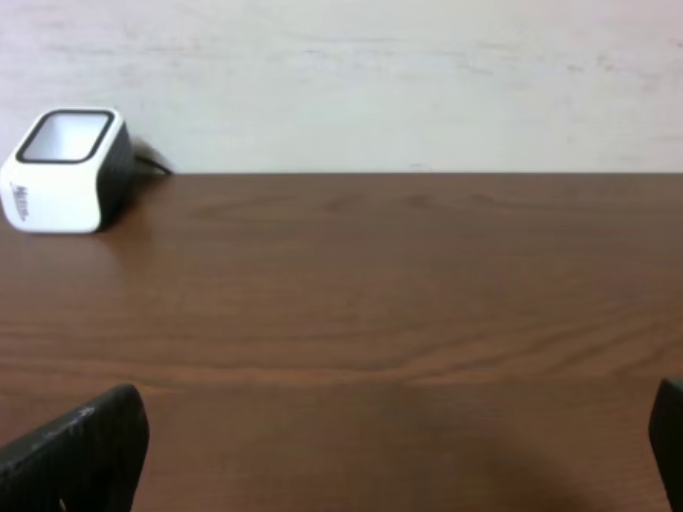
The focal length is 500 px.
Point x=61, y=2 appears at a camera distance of 50.7 centimeters.
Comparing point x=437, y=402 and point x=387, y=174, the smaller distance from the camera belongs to point x=437, y=402.
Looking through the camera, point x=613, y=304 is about 36.3 centimeters away.
